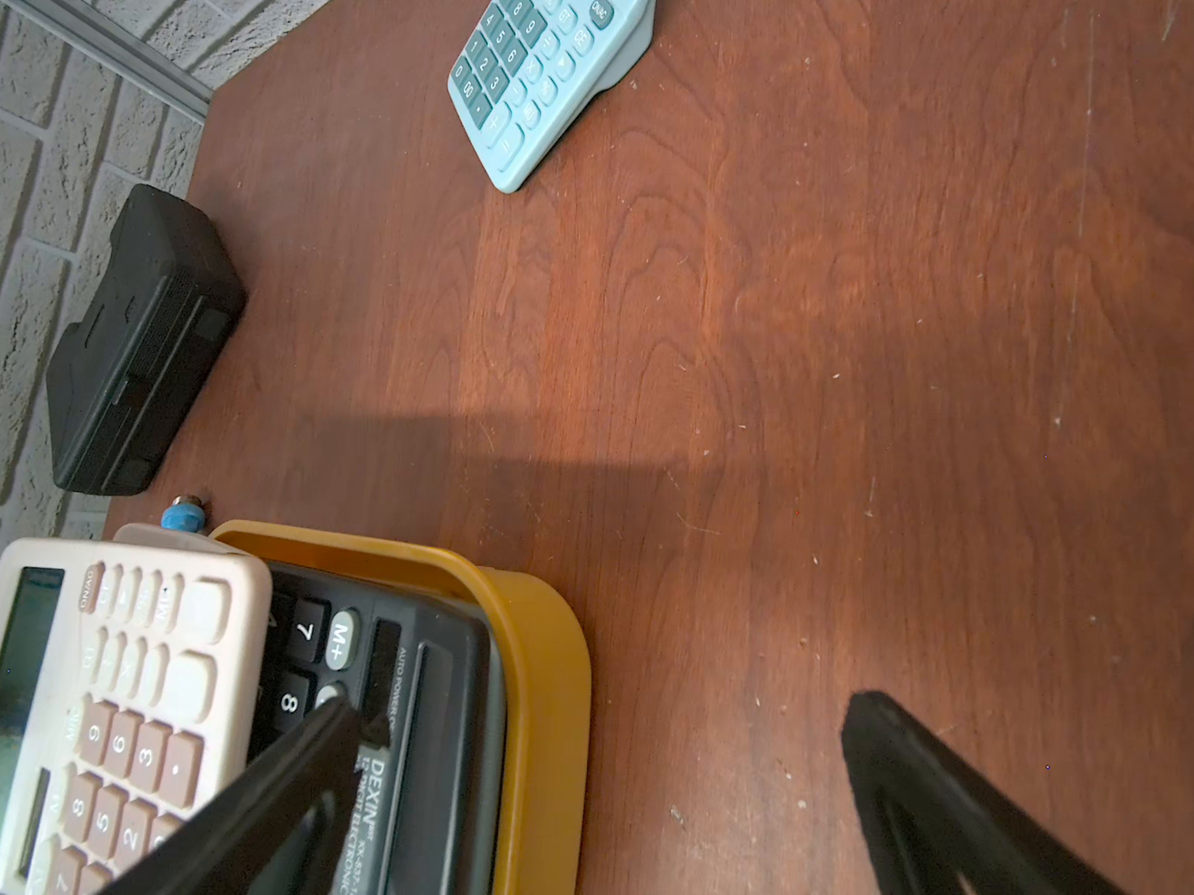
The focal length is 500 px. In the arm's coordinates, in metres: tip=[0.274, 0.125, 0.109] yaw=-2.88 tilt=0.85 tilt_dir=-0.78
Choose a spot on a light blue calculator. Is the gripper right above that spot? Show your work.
Light blue calculator: pixel (543, 79)
Where the gripper would land: (749, 654)
Error right in the picture ~ -0.088 m
Error up in the picture ~ 0.261 m
Picture right, in the arm's axes = (cos(yaw), sin(yaw)) = (cos(-2.88), sin(-2.88)) = (-0.966, -0.259)
Picture up, in the arm's axes = (-sin(yaw), cos(yaw)) = (0.259, -0.966)
Move = error right * picture right + error up * picture up = -0.088 * (-0.966, -0.259) + 0.261 * (0.259, -0.966) = (0.153, -0.229) m
Goal = tip + move = (0.274, 0.125) + (0.153, -0.229) = (0.427, -0.104) m
Length of the move = sqrt(0.153**2 + (-0.229)**2) = 0.275 m
Lined up (within 0.02 m)? 0.275 >= 0.02, so no
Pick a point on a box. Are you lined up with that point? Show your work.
Box: pixel (543, 620)
Where the gripper would land: (749, 654)
Error right in the picture ~ -0.064 m
Error up in the picture ~ 0.010 m
Picture right, in the arm's axes = (cos(yaw), sin(yaw)) = (cos(-2.88), sin(-2.88)) = (-0.966, -0.259)
Picture up, in the arm's axes = (-sin(yaw), cos(yaw)) = (0.259, -0.966)
Move = error right * picture right + error up * picture up = -0.064 * (-0.966, -0.259) + 0.010 * (0.259, -0.966) = (0.064, 0.007) m
Goal = tip + move = (0.274, 0.125) + (0.064, 0.007) = (0.338, 0.132) m
Length of the move = sqrt(0.064**2 + 0.007**2) = 0.064 m
Lined up (within 0.02 m)? 0.064 >= 0.02, so no
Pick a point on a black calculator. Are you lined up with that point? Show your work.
Black calculator: pixel (410, 697)
Where the gripper would land: (749, 654)
Error right in the picture ~ -0.079 m
Error up in the picture ~ -0.009 m
Picture right, in the arm's axes = (cos(yaw), sin(yaw)) = (cos(-2.88), sin(-2.88)) = (-0.966, -0.259)
Picture up, in the arm's axes = (-sin(yaw), cos(yaw)) = (0.259, -0.966)
Move = error right * picture right + error up * picture up = -0.079 * (-0.966, -0.259) + (-0.009) * (0.259, -0.966) = (0.074, 0.029) m
Goal = tip + move = (0.274, 0.125) + (0.074, 0.029) = (0.348, 0.154) m
Length of the move = sqrt(0.074**2 + 0.029**2) = 0.079 m
Lined up (within 0.02 m)? 0.079 >= 0.02, so no
